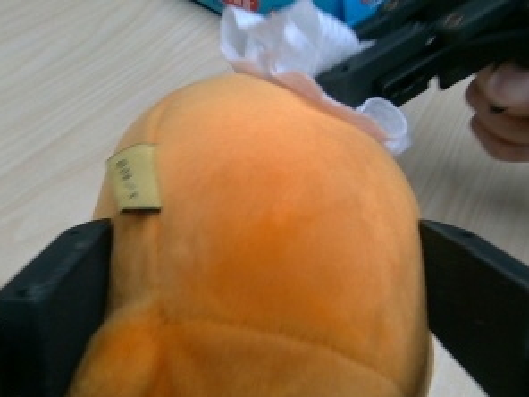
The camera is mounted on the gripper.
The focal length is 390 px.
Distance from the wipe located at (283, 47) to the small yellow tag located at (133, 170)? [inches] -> 2.5 inches
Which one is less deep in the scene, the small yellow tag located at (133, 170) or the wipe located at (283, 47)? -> the small yellow tag
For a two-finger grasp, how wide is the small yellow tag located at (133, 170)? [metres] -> 0.010 metres
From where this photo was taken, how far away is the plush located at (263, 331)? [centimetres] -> 6.9 centimetres
